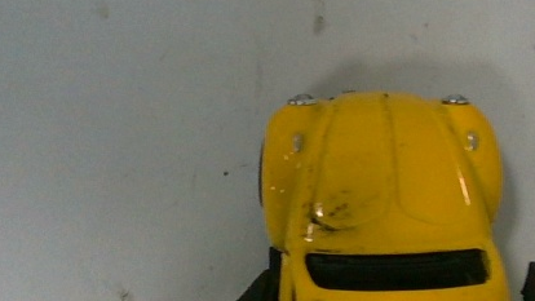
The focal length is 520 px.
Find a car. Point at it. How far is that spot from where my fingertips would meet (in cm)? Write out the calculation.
Where the fingertips would meet: pixel (379, 278), depth ≈ 10.0 cm
Car: pixel (390, 299), depth ≈ 8.1 cm
Ahead = object depth - fingertip depth = 8.1 - 10.0 = -1.9 cm
Right of the fingertips ≈ 0.0 cm
Down from the fingertips ≈ -0.1 cm
Distance = √(ahead² + right² + down²) = √((-1.9)² + 0.0² + (-0.1)²) = 1.9 cm
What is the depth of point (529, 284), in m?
0.09
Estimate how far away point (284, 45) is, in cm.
12.5
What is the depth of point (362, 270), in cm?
8.4
